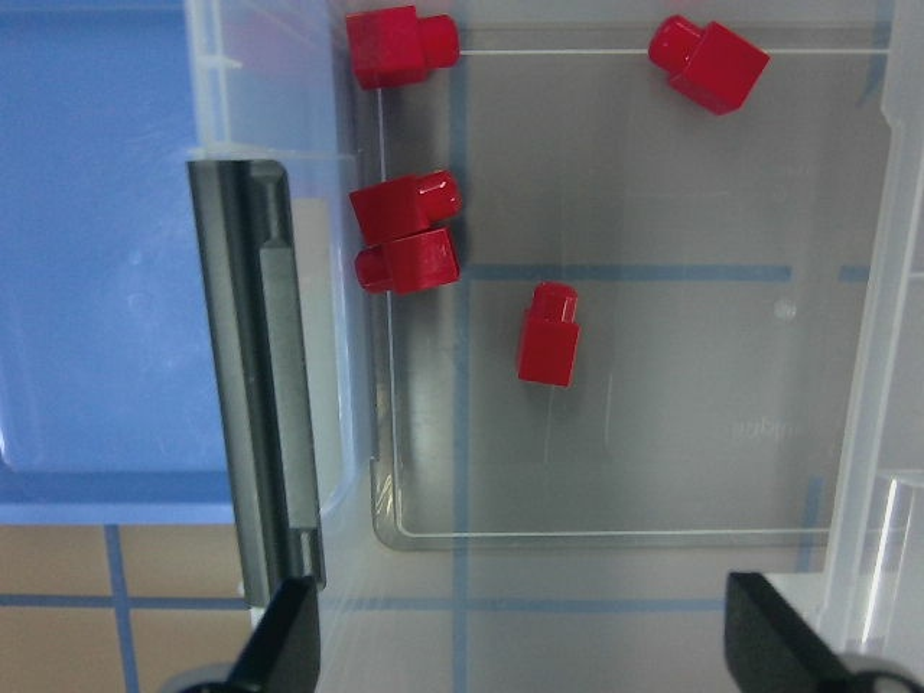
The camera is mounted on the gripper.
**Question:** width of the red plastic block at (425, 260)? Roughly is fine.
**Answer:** around 3 centimeters

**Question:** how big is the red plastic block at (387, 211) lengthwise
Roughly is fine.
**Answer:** around 6 centimeters

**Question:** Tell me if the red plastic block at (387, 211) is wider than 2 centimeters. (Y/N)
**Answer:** Y

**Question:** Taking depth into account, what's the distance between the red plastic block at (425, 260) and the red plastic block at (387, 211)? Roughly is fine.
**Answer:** around 3 centimeters

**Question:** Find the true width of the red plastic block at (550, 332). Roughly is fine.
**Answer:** around 3 centimeters

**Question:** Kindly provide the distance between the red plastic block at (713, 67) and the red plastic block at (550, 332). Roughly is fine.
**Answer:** around 17 centimeters

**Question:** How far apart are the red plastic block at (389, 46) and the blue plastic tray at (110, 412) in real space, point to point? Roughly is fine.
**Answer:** around 29 centimeters

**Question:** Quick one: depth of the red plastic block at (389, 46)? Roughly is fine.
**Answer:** around 35 centimeters

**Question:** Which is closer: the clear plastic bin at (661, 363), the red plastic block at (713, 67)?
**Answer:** the red plastic block

